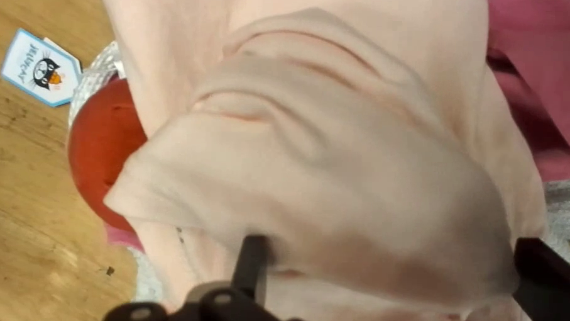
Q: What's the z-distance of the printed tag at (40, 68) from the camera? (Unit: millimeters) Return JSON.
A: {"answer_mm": 284}
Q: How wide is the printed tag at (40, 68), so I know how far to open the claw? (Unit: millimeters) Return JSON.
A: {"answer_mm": 47}
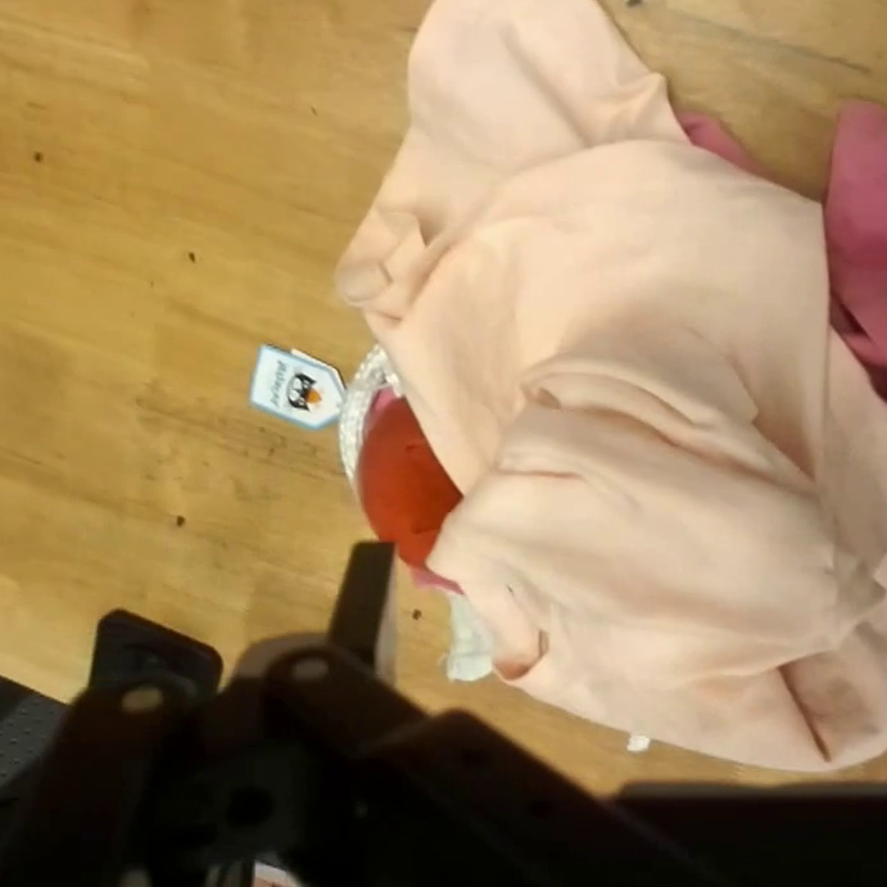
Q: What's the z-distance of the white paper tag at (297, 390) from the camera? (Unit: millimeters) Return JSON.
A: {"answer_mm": 470}
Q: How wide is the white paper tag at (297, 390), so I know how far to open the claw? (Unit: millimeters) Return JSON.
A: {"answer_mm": 34}
